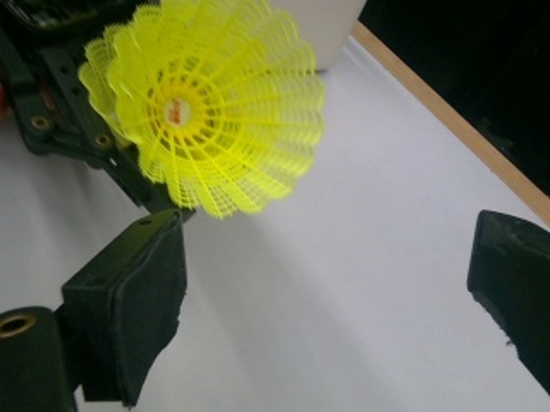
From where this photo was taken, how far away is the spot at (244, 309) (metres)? 0.224 metres
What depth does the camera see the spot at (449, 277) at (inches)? 11.5 inches
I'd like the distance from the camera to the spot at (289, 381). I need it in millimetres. 205 millimetres
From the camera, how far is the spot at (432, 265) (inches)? 11.6 inches
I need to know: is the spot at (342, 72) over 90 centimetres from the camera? no
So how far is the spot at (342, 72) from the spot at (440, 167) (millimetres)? 166 millimetres
